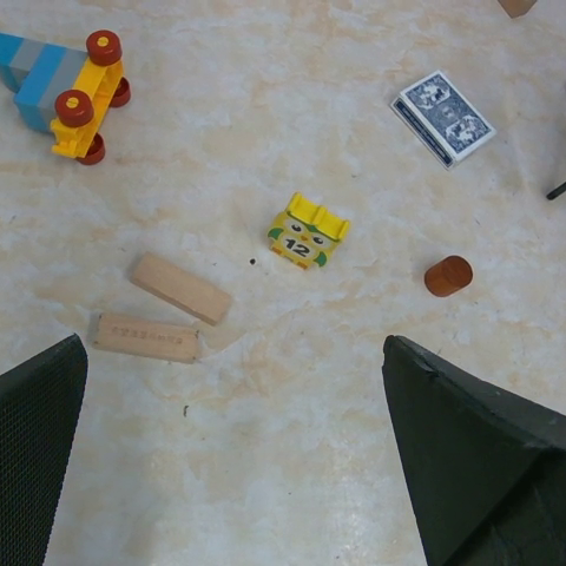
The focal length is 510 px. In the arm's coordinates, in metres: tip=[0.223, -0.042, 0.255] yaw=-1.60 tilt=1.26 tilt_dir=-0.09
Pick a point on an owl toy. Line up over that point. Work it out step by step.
Owl toy: pixel (308, 230)
Where the gripper would land: (172, 432)
Error right in the image ≈ 0.090 m
Error up in the image ≈ 0.142 m
Image right, in the arm's axes = (cos(yaw), sin(yaw)) = (cos(-1.60), sin(-1.60)) = (-0.029, -1.000)
Image up, in the arm's axes = (-sin(yaw), cos(yaw)) = (1.000, -0.029)
Move = error right · image right + error up · image up = 0.090 · (-0.029, -1.000) + 0.142 · (1.000, -0.029) = (0.139, -0.094) m
Target = tip + move = (0.223, -0.042) + (0.139, -0.094) = (0.362, -0.136) m
Distance to move = √(0.139² + (-0.094)²) = 0.168 m
Lined up before moving (within 0.02 m)? 0.168 ≥ 0.02, so no
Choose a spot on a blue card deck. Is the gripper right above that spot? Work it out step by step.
Blue card deck: pixel (436, 111)
Where the gripper would land: (172, 432)
Error right in the image ≈ 0.243 m
Error up in the image ≈ 0.309 m
Image right, in the arm's axes = (cos(yaw), sin(yaw)) = (cos(-1.60), sin(-1.60)) = (-0.029, -1.000)
Image up, in the arm's axes = (-sin(yaw), cos(yaw)) = (1.000, -0.029)
Move = error right · image right + error up · image up = 0.243 · (-0.029, -1.000) + 0.309 · (1.000, -0.029) = (0.302, -0.252) m
Target = tip + move = (0.223, -0.042) + (0.302, -0.252) = (0.525, -0.294) m
Distance to move = √(0.302² + (-0.252)²) = 0.393 m
Lined up (within 0.02 m)? 0.393 ≥ 0.02, so no
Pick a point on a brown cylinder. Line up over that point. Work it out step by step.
Brown cylinder: pixel (449, 274)
Where the gripper would land: (172, 432)
Error right in the image ≈ 0.223 m
Error up in the image ≈ 0.130 m
Image right, in the arm's axes = (cos(yaw), sin(yaw)) = (cos(-1.60), sin(-1.60)) = (-0.029, -1.000)
Image up, in the arm's axes = (-sin(yaw), cos(yaw)) = (1.000, -0.029)
Move = error right · image right + error up · image up = 0.223 · (-0.029, -1.000) + 0.130 · (1.000, -0.029) = (0.124, -0.227) m
Target = tip + move = (0.223, -0.042) + (0.124, -0.227) = (0.347, -0.269) m
Distance to move = √(0.124² + (-0.227)²) = 0.259 m
Lined up before moving (within 0.02 m)? 0.259 ≥ 0.02, so no
